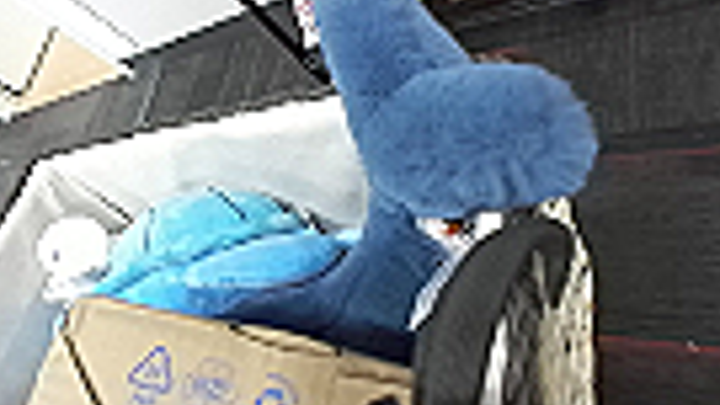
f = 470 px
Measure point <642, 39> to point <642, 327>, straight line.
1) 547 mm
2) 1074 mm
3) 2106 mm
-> 1
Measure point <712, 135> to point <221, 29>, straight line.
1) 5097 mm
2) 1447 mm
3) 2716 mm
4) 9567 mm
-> 2
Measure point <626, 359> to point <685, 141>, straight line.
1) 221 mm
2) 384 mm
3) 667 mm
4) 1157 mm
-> 2
